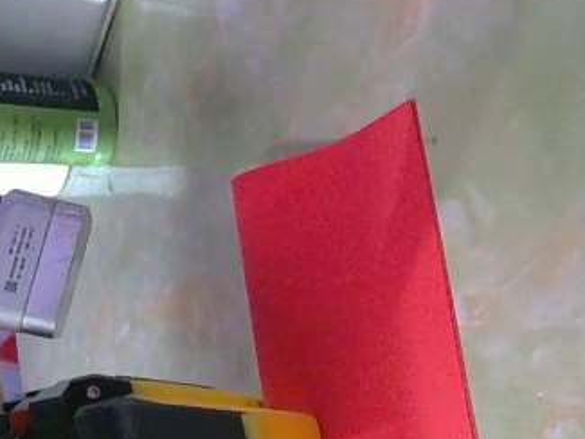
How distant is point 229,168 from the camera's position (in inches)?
12.47

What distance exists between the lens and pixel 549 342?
17.0 cm

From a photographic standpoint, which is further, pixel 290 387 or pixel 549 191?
pixel 290 387

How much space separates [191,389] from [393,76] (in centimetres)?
14.8

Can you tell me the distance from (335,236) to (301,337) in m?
0.045

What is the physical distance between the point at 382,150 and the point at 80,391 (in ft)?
0.452

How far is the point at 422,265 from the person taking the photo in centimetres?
21.1

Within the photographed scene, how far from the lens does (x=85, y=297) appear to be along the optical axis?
1.646ft

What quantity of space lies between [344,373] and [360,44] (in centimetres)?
11.3

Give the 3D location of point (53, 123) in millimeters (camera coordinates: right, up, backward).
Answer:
(-131, 52, -415)

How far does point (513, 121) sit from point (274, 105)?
0.401 feet

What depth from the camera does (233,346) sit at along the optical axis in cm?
31.8

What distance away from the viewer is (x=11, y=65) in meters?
0.434

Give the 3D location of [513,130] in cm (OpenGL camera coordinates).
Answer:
(5.8, 2.3, -18.0)

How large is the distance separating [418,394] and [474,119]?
0.086 metres

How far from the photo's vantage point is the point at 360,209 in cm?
23.6

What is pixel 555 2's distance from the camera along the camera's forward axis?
0.169m

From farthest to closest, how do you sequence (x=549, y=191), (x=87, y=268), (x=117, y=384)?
(x=87, y=268) > (x=117, y=384) > (x=549, y=191)

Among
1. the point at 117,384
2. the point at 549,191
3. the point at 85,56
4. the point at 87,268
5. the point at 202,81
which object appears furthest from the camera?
the point at 87,268

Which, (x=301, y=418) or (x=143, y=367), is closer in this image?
(x=301, y=418)

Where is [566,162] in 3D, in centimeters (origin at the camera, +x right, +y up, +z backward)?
(6.7, 1.4, -16.6)

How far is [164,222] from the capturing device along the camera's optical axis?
380mm

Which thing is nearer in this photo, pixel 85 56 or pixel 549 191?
pixel 549 191
